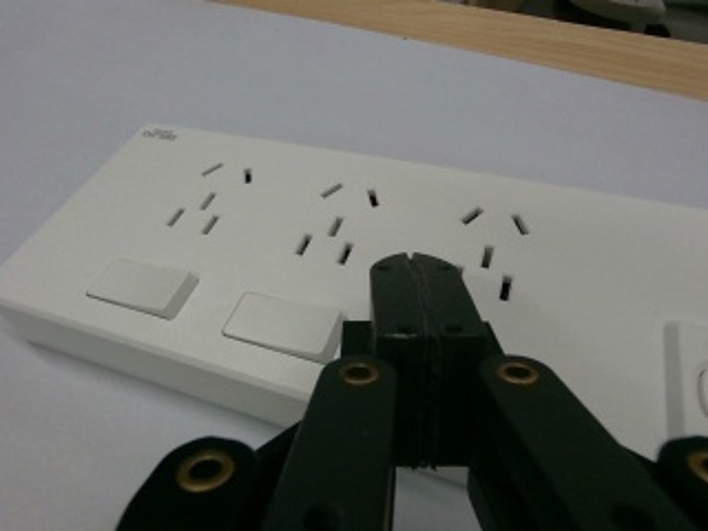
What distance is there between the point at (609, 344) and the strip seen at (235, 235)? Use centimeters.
Estimated: 10.2 cm.

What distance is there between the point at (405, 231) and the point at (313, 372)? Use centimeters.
Estimated: 4.8 cm.

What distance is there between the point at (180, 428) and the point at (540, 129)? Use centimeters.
Estimated: 17.4 cm.

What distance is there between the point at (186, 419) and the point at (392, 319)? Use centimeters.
Estimated: 8.2 cm.

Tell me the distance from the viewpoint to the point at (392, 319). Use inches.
That's 3.1 in.

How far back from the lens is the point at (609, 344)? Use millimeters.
Its depth is about 106 mm.

